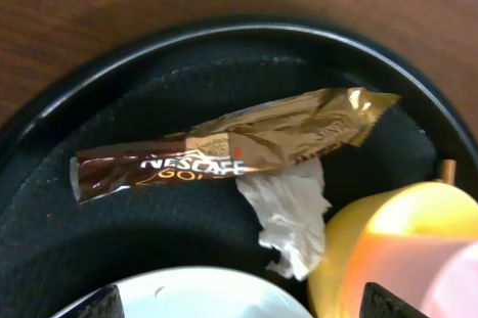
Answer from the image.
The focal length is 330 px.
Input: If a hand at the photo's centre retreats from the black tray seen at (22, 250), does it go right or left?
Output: right
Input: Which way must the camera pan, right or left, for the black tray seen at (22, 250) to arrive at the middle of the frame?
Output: left
